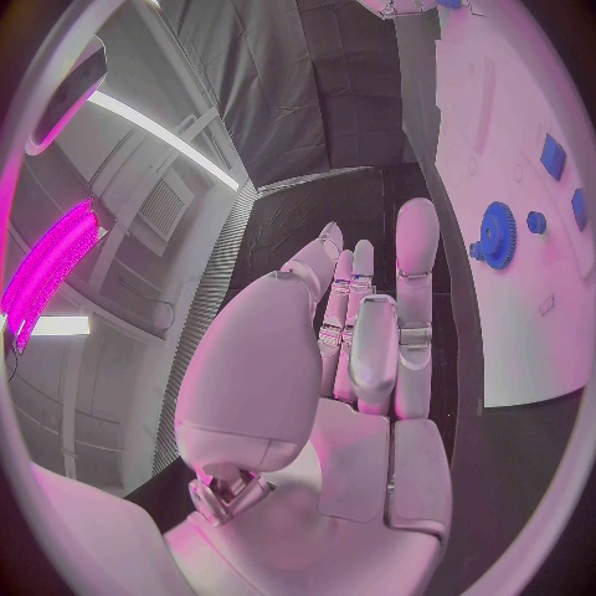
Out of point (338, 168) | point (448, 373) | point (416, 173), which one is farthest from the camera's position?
point (338, 168)

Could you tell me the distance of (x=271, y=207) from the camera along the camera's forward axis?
49.37 inches

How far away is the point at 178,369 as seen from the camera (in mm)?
1161

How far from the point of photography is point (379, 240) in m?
0.788

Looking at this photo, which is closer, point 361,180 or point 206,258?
point 361,180

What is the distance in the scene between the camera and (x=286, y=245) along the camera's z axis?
3.388ft

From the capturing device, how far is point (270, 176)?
1246 millimetres

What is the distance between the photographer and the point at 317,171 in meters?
1.141

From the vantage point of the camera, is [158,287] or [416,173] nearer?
[416,173]

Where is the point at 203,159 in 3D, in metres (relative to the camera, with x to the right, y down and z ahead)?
(-0.951, -1.083, 1.281)

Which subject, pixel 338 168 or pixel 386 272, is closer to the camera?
pixel 386 272

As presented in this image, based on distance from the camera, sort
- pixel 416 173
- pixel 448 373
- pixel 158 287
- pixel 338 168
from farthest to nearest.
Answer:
pixel 158 287, pixel 338 168, pixel 416 173, pixel 448 373

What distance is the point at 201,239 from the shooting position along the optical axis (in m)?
1.636

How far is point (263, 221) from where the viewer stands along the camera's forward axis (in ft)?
4.016

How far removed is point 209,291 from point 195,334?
31.0 cm

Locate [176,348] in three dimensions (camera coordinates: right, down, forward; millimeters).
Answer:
(-1109, 359, 1258)

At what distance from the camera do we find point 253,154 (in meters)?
1.090

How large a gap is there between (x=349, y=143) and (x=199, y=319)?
153.6cm

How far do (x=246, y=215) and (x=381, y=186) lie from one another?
44.88 inches

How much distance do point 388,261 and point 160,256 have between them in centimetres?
196.5

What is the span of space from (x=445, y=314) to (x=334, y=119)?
3.480 feet

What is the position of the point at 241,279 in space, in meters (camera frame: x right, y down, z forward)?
(-0.397, -0.099, 1.095)

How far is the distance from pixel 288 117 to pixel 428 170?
0.937m
